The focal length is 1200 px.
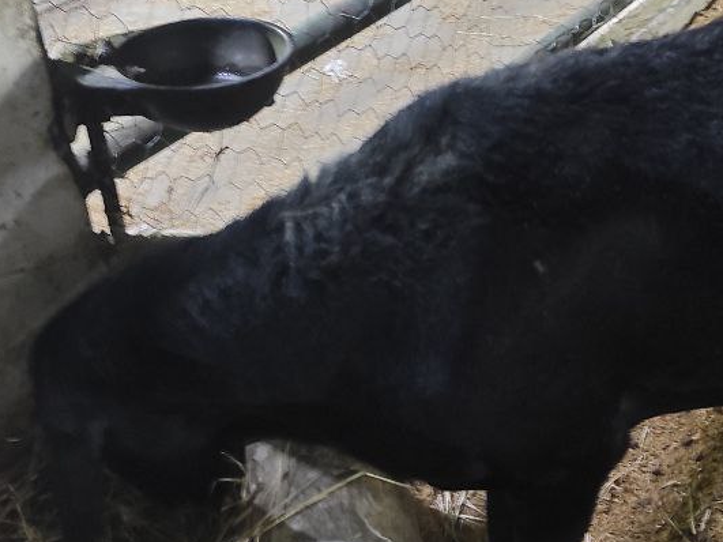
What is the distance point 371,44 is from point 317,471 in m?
2.70

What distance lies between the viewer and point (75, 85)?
2.03m

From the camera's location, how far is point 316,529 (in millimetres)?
1842

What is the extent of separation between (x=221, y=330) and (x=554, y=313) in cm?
48

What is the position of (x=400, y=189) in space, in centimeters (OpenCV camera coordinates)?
(6, -12, 171)

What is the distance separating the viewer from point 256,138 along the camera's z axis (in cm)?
391

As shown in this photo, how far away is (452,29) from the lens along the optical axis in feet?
14.5

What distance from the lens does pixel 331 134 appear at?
12.7 feet

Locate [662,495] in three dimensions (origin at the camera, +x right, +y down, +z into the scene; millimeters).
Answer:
(656, 488, 2560)

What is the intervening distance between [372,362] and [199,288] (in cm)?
28

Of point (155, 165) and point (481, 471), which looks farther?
point (155, 165)

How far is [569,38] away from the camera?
3.58 metres

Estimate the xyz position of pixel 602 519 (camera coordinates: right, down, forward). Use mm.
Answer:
(514, 529, 2515)

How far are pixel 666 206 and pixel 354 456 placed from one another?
625 millimetres

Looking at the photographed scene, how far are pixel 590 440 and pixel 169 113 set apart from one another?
83 cm

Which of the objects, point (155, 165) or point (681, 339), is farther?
point (155, 165)

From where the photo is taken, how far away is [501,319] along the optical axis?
1688 mm

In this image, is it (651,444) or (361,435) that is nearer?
(361,435)

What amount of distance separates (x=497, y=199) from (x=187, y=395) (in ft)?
1.83

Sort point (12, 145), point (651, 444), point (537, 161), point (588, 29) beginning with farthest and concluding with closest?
1. point (588, 29)
2. point (651, 444)
3. point (12, 145)
4. point (537, 161)

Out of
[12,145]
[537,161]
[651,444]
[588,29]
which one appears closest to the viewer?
[537,161]

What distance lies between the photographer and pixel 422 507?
8.05 ft

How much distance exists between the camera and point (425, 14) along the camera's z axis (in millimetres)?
4548
